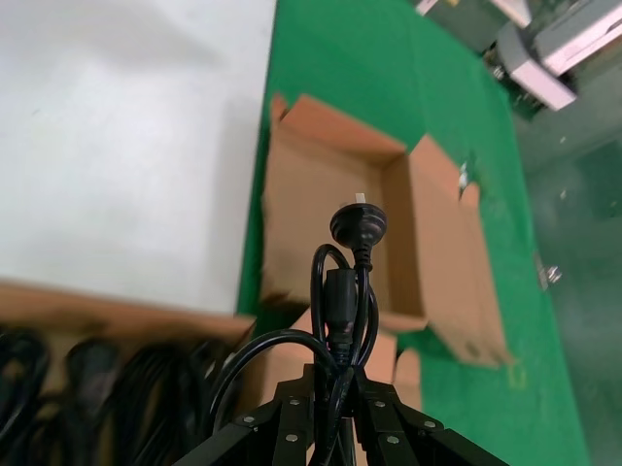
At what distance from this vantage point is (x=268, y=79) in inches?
19.74

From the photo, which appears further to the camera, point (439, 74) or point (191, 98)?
point (439, 74)

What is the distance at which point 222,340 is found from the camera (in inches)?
12.41

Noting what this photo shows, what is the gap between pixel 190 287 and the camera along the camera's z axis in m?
0.347

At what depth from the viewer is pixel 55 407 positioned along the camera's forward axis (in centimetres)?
25.4

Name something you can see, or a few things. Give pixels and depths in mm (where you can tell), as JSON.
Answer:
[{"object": "plug", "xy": [357, 222]}, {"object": "empty box", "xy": [322, 193], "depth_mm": 474}]

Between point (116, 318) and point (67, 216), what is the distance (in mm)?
107

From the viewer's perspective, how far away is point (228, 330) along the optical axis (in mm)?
310

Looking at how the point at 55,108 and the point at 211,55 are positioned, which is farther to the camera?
the point at 211,55

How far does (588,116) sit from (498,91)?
376.5 cm

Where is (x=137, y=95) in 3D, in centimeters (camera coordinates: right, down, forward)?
(-18.1, -14.5, 39.0)

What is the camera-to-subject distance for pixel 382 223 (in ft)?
0.584

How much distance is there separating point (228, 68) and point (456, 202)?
40.2cm

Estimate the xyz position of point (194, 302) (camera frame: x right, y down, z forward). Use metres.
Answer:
(-0.107, 0.061, 0.345)

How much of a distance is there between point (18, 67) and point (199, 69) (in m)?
0.177

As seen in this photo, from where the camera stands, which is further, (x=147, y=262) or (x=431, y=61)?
(x=431, y=61)

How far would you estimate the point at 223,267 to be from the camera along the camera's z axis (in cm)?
37.2

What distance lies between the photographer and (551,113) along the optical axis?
335.0cm
